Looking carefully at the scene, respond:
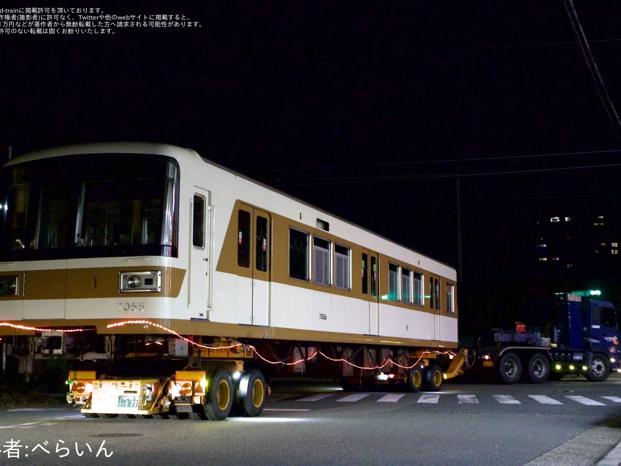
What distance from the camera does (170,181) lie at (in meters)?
10.8

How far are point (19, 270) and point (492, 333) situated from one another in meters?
19.6

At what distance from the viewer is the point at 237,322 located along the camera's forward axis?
39.7ft

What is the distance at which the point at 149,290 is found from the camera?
10.4 m

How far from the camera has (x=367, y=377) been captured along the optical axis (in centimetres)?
1937

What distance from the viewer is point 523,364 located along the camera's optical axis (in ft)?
89.9

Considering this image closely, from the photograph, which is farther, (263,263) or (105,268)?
(263,263)

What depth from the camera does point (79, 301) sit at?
10.7 metres

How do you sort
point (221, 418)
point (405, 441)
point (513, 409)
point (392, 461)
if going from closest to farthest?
point (392, 461), point (405, 441), point (221, 418), point (513, 409)

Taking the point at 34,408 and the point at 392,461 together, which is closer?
the point at 392,461

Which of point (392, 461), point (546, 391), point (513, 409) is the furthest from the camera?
point (546, 391)

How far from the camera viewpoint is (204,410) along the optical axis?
11836 mm

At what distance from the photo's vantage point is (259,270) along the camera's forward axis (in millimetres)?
12898

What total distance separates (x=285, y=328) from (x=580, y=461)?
20.8 ft

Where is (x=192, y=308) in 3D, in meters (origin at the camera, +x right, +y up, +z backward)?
(-1.62, -1.04, -10.87)

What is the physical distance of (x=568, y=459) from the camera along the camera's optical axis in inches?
331

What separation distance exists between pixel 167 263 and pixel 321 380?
19.1 m

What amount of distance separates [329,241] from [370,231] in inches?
106

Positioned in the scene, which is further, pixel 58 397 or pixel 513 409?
pixel 58 397

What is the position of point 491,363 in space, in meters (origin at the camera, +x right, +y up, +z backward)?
(5.95, -4.28, -26.27)

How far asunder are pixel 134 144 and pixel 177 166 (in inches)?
28.7

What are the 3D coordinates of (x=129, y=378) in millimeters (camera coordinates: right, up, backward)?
(-2585, -2088, -11357)

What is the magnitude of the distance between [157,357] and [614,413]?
8.20 m
